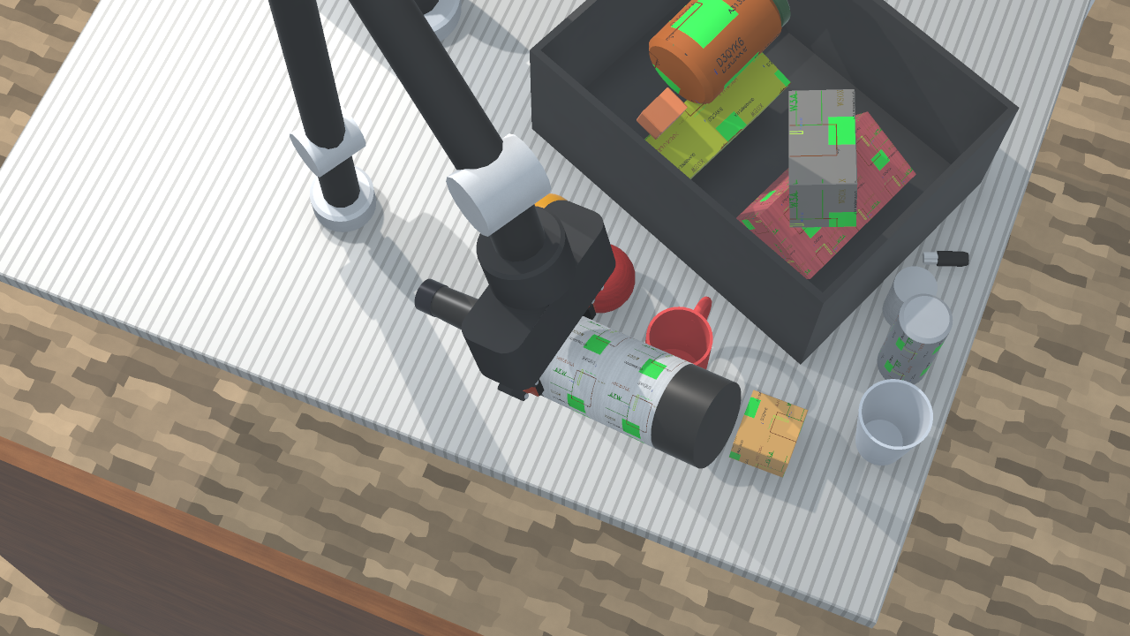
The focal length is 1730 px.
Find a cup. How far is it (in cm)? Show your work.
Location: (892, 420)
Opposite edges: (856, 444), (923, 393)
Size in the image = √((923 - 856)² + (444 - 393)²) = 84 px
Physical size ≈ 8.3 cm
Depth = focal length × physical size / size in the image = 1730 × 8.3 / 84 = 170.9 cm
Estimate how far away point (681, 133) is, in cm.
179.6
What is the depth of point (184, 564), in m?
1.72
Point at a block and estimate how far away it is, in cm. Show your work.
Location: (661, 113)
Opposite edges: (645, 129), (677, 97)
Size in the image = √((677 - 645)² + (129 - 97)²) = 45 px
Physical size ≈ 4.6 cm
Depth = focal length × physical size / size in the image = 1730 × 4.6 / 45 = 176.8 cm
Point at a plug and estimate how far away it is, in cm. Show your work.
Location: (946, 258)
Opposite edges: (922, 258), (968, 258)
Size in the image = 968 - 922 = 46 px
Physical size ≈ 4.9 cm
Depth = focal length × physical size / size in the image = 1730 × 4.9 / 46 = 184.3 cm
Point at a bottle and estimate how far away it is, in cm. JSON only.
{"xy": [624, 384], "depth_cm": 139.8}
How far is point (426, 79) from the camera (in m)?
1.23
